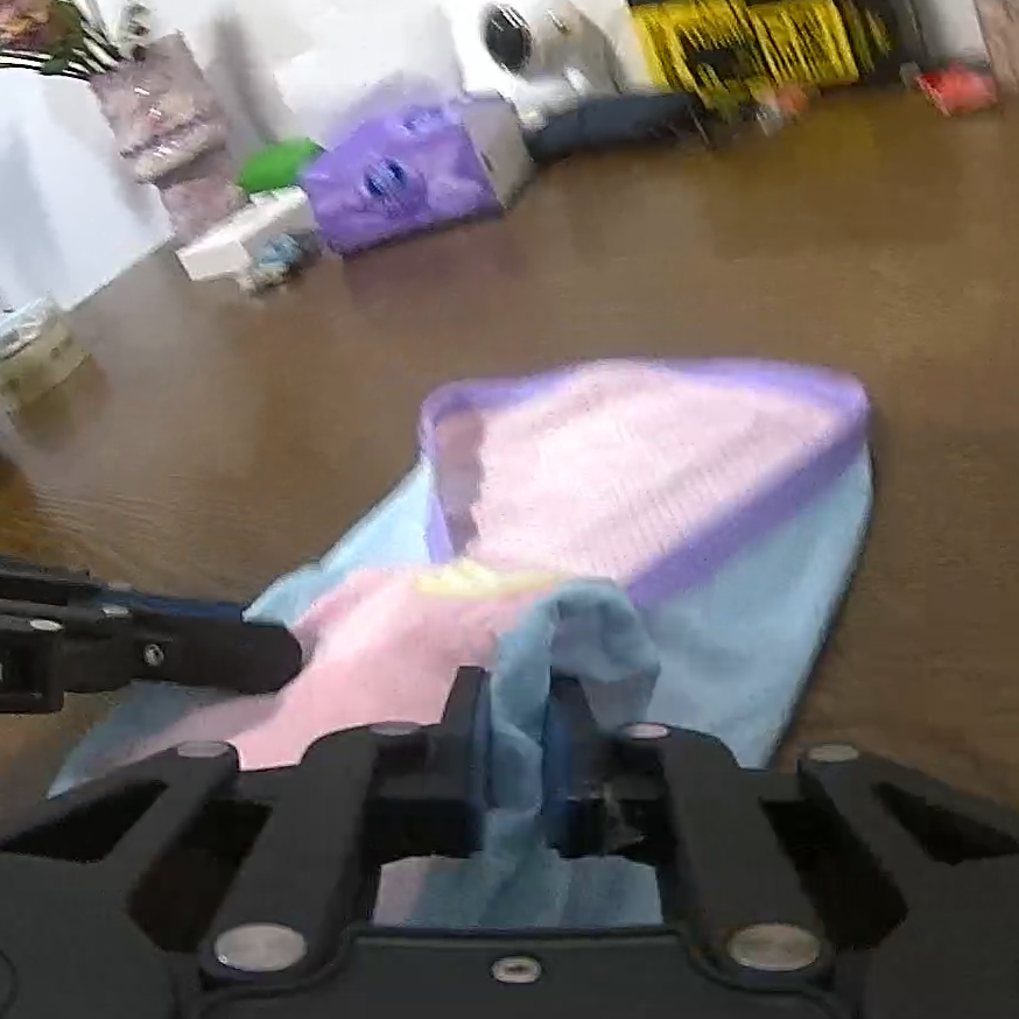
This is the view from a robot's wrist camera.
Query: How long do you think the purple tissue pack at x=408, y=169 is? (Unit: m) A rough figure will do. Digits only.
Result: 0.15
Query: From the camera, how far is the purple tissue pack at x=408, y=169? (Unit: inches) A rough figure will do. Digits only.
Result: 21
